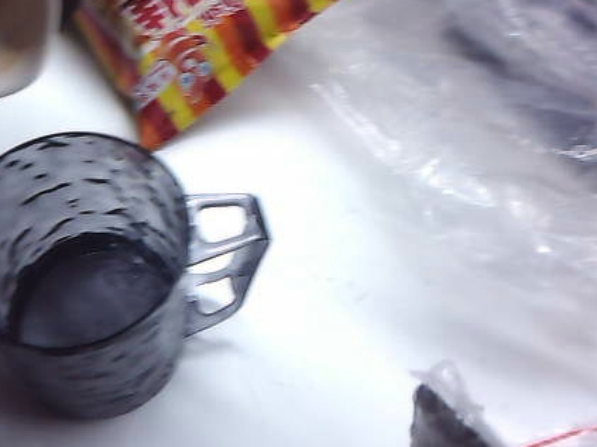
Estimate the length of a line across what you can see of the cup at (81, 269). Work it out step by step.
True span ≈ 7.5 cm
Endpoints: (1, 352), (172, 175)
Span in pixels = √((172 - 1)² + (352 - 175)²) = 246 px
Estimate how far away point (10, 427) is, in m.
0.26
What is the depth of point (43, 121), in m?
0.34
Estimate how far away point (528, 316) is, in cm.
29.4
